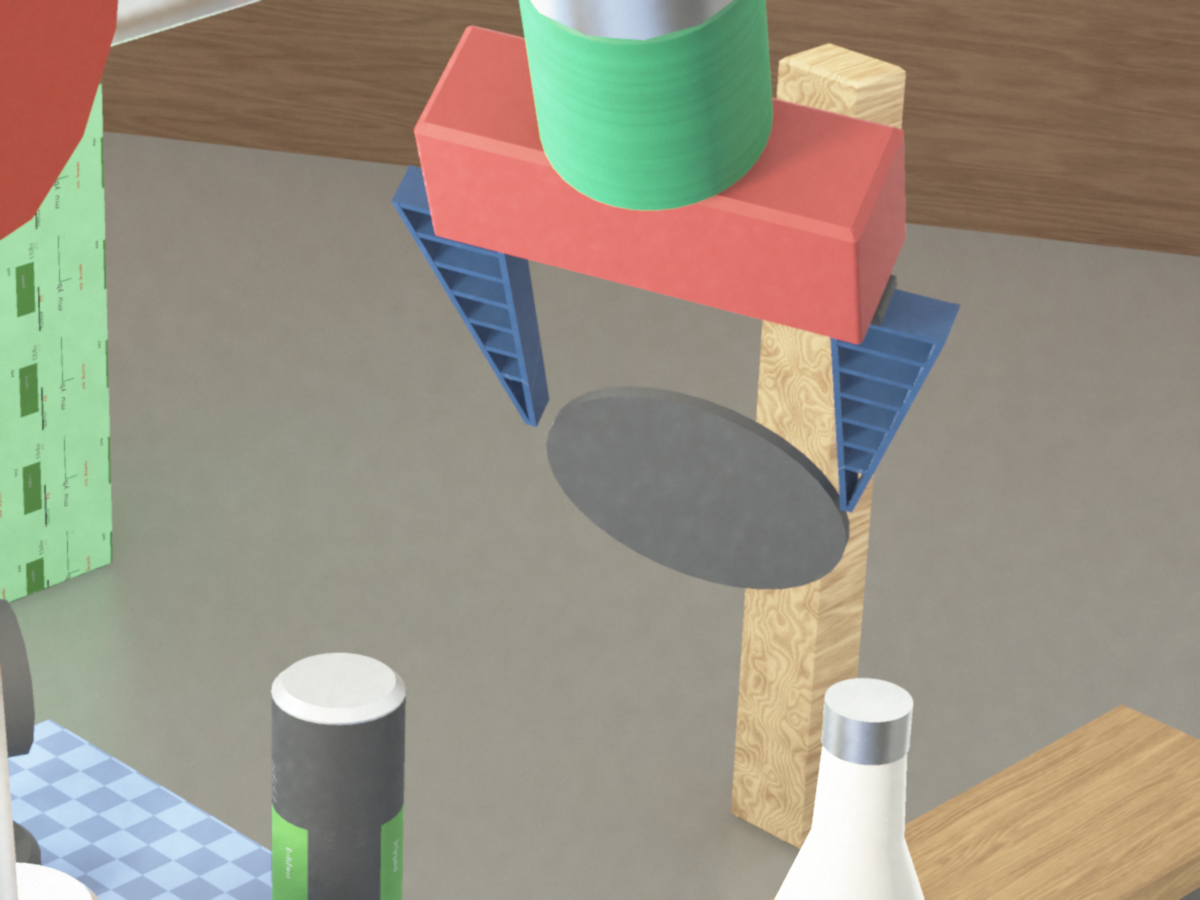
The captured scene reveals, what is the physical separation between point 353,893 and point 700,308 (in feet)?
9.63

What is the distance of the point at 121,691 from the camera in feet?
11.14

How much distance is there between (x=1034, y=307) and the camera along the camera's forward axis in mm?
4351

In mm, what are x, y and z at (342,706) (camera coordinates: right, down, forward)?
(-101, 100, 1370)

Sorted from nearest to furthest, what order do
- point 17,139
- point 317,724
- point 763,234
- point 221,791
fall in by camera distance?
point 17,139 → point 763,234 → point 317,724 → point 221,791

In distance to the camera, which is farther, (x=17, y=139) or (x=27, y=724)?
(x=27, y=724)

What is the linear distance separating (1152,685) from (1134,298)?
100.4cm

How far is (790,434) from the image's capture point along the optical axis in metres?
3.03

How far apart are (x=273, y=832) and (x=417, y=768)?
188.3 cm

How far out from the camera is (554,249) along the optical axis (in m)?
1.01

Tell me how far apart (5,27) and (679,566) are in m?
0.63

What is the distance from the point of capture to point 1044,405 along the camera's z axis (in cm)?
408.7

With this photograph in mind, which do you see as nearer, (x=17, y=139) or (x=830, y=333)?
(x=17, y=139)

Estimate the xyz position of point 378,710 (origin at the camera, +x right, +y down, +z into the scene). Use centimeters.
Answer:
(-8.7, 10.2, 137.4)

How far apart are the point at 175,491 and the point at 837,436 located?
278.4 centimetres

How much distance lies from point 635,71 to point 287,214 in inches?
143.88

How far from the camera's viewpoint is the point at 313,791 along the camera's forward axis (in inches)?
54.39

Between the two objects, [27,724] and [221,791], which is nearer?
[27,724]

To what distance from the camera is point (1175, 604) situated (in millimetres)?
3647

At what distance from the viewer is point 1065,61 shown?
4455mm

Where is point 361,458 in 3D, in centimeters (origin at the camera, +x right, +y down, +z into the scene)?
(-26.4, 0.9, 388.7)

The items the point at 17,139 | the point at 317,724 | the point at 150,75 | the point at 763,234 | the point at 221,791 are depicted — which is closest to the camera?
the point at 17,139

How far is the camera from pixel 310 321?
4225 mm
